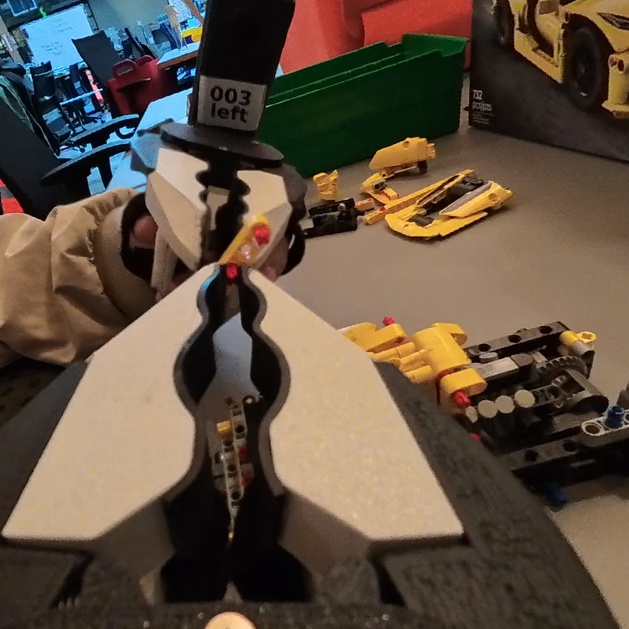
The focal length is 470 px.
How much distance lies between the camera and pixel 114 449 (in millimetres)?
72

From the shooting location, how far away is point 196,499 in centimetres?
7.2

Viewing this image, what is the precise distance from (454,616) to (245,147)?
0.253 metres

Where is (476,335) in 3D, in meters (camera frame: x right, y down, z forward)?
(0.097, 0.013, 0.318)

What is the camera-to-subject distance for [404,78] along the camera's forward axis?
0.578 metres

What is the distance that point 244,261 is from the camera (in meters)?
0.151

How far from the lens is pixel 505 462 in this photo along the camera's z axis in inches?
8.32

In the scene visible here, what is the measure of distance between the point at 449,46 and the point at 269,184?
0.501m

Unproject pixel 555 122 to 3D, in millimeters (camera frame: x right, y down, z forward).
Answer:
(228, -190, 516)

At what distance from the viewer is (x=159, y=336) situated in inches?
3.88

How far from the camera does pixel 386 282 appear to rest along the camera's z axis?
387mm

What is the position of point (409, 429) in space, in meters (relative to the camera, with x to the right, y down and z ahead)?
(0.015, 0.020, 0.084)

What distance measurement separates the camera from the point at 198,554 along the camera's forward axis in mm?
210

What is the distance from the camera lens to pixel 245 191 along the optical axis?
0.221m
